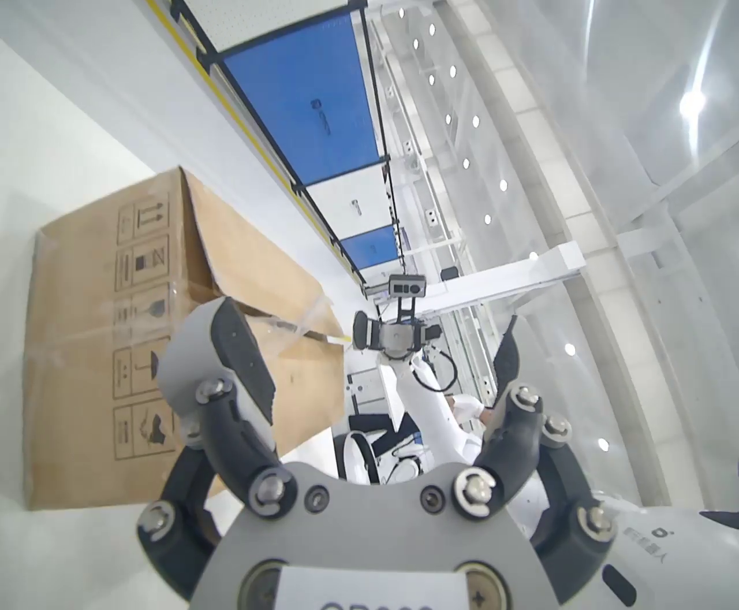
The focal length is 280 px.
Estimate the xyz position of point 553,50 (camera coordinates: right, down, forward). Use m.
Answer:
(3.162, -4.539, 4.485)

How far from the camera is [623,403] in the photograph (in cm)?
483.5

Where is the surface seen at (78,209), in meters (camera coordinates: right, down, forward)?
(-0.269, -0.086, 0.231)

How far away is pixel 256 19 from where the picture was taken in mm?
1594

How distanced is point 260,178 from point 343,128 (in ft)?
2.914

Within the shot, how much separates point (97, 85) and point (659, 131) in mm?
5783

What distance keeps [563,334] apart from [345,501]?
7193 millimetres

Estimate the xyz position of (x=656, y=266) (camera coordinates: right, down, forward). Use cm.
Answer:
(466.1, -64.7, 428.0)

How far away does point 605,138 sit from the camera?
168.37 inches

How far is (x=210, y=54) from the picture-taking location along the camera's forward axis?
1712mm

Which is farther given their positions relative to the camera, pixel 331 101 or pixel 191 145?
pixel 331 101

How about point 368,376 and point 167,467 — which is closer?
point 167,467

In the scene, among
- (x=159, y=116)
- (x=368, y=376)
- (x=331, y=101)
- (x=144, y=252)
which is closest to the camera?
(x=144, y=252)

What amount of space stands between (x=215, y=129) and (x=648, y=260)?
6.280 meters

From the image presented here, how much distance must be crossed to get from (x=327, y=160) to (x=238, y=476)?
10.368 ft

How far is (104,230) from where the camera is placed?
215 mm

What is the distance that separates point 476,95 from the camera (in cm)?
707.1

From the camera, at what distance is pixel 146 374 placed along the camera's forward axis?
6.87 inches

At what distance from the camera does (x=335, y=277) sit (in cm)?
397.8

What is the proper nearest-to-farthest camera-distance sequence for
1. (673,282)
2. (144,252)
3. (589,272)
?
(144,252), (673,282), (589,272)

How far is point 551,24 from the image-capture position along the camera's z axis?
4277 mm

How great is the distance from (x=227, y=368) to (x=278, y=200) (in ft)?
9.155

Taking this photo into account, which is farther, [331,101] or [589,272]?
[589,272]
